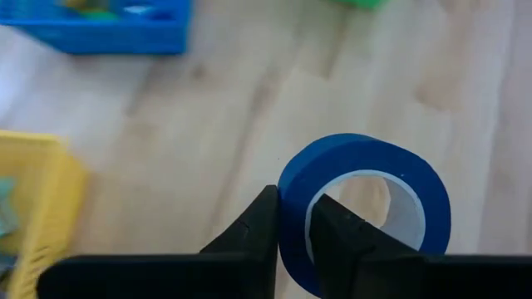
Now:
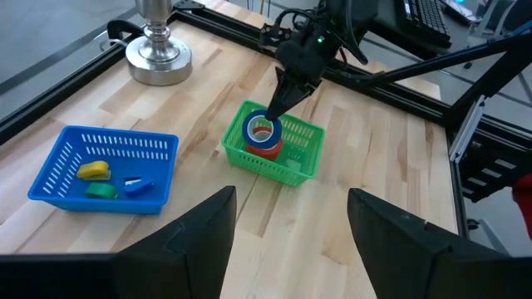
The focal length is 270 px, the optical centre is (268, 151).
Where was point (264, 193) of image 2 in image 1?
[325, 26]
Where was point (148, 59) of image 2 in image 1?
out of view
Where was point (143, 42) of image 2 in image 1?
out of view
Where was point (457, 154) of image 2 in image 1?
out of view
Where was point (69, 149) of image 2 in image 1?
out of view
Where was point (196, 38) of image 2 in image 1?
out of view
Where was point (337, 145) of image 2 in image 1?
out of view
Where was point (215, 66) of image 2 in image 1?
out of view
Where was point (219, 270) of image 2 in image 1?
on the gripper
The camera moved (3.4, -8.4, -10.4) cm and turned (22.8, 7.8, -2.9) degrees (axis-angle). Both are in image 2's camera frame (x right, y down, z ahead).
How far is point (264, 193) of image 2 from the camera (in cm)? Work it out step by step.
In image 1: (325, 26)
Lens distortion: small
Without the rotation = (325, 26) rotated by (-22.8, -7.8, 2.9) degrees = (287, 144)
Shift in y = 144 − 193 = -49 px
Pixels from centre = 144 − 151 = -7 px
Depth = (focal length × move down − pixels from centre × move ahead) / shift = (270 × (-8.4) − (-7) × (-10.4)) / (-49) = (-2268 − 72.8) / (-49) = -2340.8 / (-49) = 47.8 cm
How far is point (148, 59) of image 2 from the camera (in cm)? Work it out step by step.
In image 1: out of view, so can't triangulate
Depth by eye ≈ 55.9 cm
